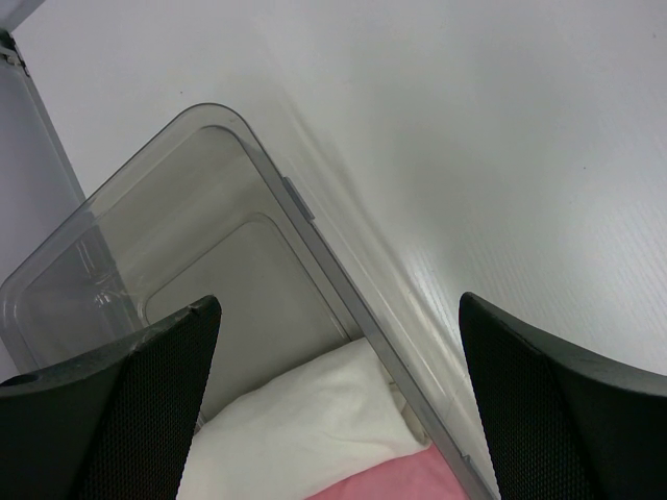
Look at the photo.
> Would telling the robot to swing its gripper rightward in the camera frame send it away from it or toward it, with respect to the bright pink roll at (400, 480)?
Toward it
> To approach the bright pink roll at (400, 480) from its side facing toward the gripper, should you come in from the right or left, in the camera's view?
Left
